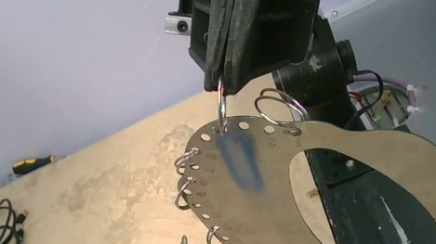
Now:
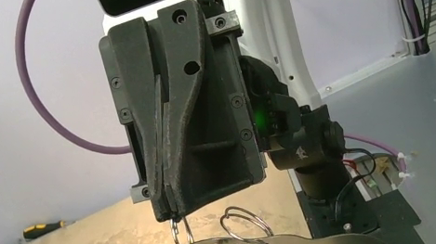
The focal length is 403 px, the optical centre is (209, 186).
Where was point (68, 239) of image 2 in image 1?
[59, 175]
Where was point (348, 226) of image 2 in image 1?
[350, 163]
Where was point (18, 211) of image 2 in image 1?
[5, 145]
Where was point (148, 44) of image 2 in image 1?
moved
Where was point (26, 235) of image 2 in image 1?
[16, 170]
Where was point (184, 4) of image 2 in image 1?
out of view
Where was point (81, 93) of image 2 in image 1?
[64, 16]
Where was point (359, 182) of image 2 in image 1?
[363, 115]
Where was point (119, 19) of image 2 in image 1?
out of view
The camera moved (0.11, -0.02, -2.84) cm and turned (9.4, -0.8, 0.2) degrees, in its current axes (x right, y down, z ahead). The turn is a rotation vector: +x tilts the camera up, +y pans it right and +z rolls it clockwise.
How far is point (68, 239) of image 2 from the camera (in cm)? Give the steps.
In image 1: (59, 175)
Lens distortion: small
Corrected for the turn = (59, 175) rotated by (-9.4, 0.8, -0.2) degrees = (64, 242)
Disparity in x = 64 - 68 = -4 px, too small to triangulate
Depth ≈ 83.9 cm
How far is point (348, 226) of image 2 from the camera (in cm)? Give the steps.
In image 1: (350, 163)
Lens distortion: small
Corrected for the turn = (350, 163) rotated by (-9.4, 0.8, -0.2) degrees = (357, 229)
Disparity in x = 357 - 348 = 9 px, too small to triangulate
Depth ≈ 49.4 cm
